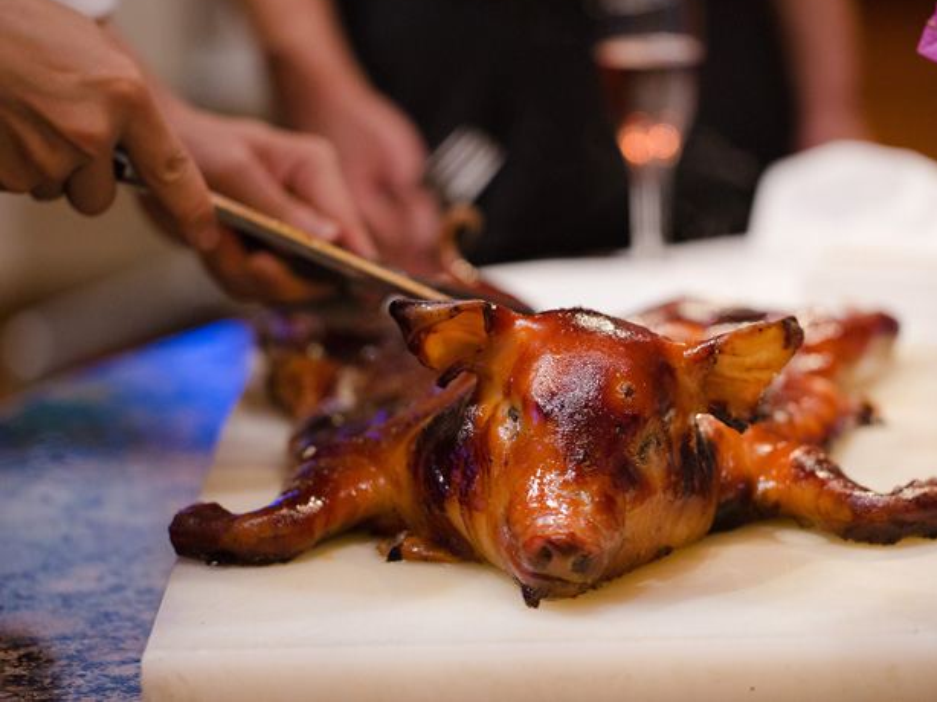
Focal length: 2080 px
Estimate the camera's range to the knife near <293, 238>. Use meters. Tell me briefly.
Maybe 1.155m.
